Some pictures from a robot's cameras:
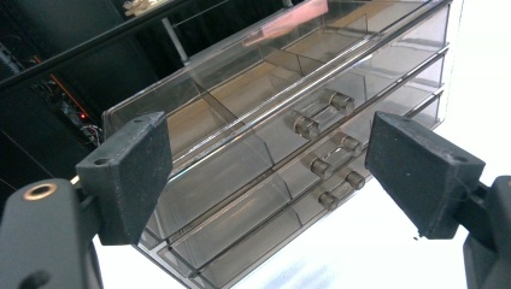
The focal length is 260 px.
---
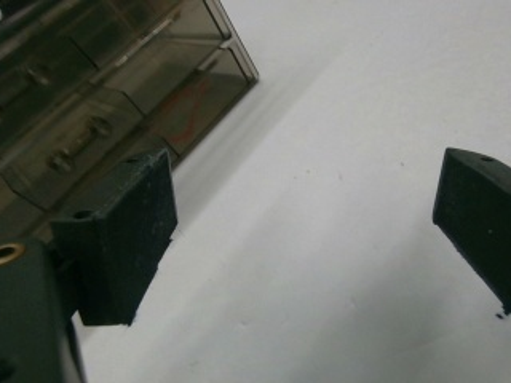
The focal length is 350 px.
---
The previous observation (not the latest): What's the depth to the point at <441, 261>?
149mm
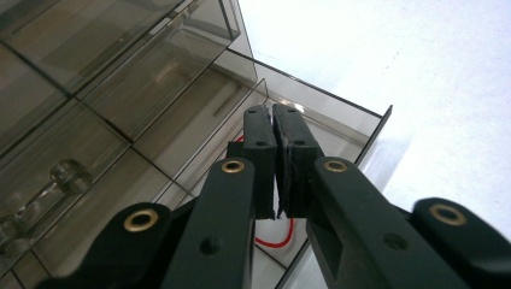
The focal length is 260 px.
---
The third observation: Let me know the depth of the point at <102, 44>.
87mm
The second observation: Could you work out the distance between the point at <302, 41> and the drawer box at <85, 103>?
157mm
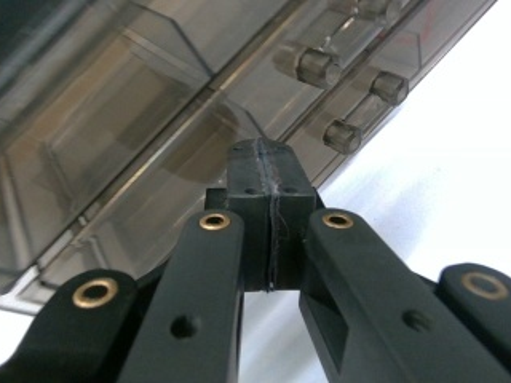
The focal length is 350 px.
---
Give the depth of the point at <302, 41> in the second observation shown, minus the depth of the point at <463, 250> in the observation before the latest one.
206mm
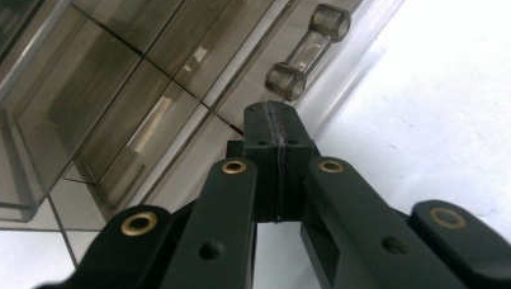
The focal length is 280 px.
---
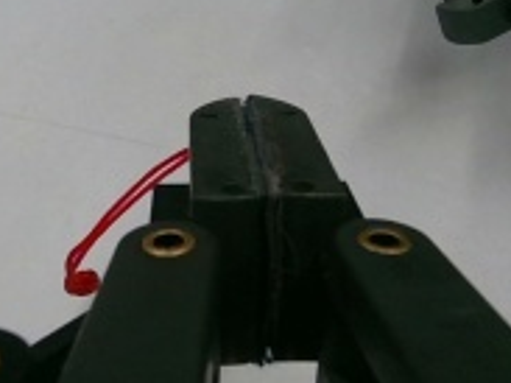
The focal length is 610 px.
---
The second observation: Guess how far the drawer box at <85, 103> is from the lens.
182mm
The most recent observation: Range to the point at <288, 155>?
96mm
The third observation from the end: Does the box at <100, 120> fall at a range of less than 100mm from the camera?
yes
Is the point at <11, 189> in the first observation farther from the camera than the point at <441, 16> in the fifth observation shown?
yes
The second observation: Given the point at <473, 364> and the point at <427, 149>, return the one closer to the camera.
the point at <473, 364>
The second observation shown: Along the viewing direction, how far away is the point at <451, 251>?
121mm
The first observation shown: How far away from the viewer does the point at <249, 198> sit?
149mm
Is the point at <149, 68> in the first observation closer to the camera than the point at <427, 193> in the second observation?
no
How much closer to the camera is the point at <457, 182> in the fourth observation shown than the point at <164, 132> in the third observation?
38mm
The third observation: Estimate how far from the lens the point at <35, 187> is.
89mm
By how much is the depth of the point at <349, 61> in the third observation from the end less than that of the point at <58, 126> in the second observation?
71mm
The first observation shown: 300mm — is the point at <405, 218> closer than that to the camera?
yes
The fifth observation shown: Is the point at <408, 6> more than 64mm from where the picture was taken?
yes
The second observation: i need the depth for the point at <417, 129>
161mm
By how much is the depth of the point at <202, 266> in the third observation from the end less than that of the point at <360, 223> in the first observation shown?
118mm
